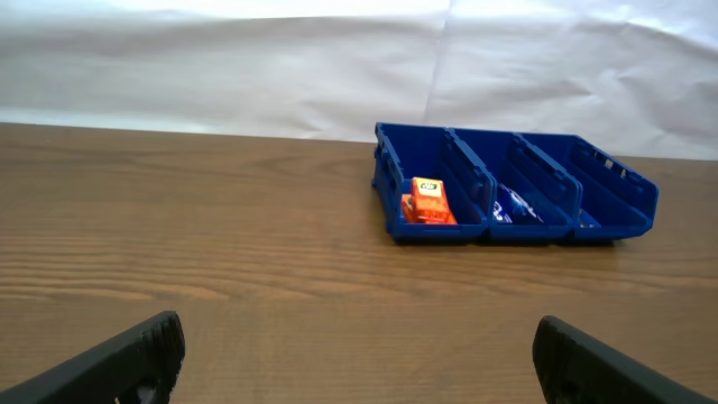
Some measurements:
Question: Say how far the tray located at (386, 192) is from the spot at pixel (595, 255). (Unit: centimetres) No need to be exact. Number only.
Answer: 25

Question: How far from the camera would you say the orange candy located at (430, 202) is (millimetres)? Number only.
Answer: 394

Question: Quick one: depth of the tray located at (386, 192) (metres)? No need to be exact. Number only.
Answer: 0.43

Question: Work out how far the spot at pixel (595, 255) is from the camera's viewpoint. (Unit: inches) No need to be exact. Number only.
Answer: 16

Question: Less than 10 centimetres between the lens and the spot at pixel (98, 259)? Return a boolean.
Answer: false

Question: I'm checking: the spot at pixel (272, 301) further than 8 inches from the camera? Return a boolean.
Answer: true

